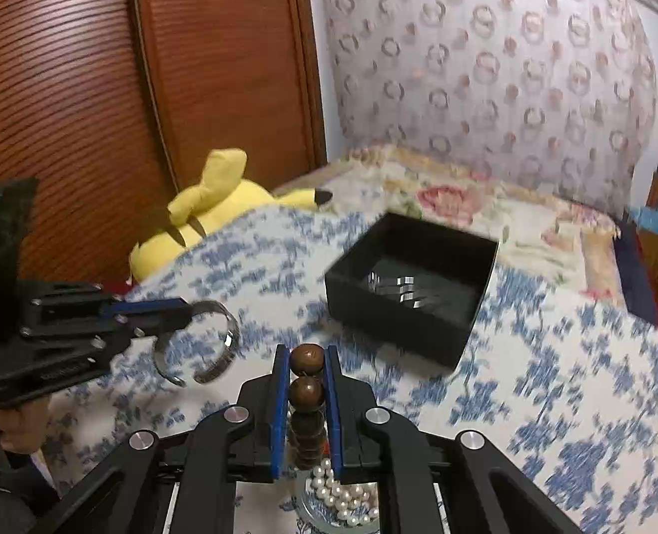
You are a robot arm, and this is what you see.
Prompt: Tell me: the open black box near [457, 338] or pixel [378, 113], which is nearer the camera?
Response: the open black box near [457, 338]

Prompt: Depth order question: does the brown beads near [306, 360] come after pixel [335, 220] going away from the camera? True or false?
Response: false

Prompt: Is the pearls near [346, 495] in front of pixel [154, 247], as seen from the camera? True or false?
Response: true

Prompt: Tell me the distance from the viewpoint to pixel [227, 259]. Give it in centimeters.
Response: 38.3 centimeters

Prompt: How far does the camera sit from pixel [378, 160]? Give it in centimeters.
Response: 131.9 centimeters

Prompt: Of pixel [49, 181] and pixel [96, 182], is the latter farther from the camera? True or false?
Response: true

Prompt: So how far is the pearls near [346, 495] from the brown beads near [306, 360]? Give it in centimeters.
Response: 11.6 centimeters

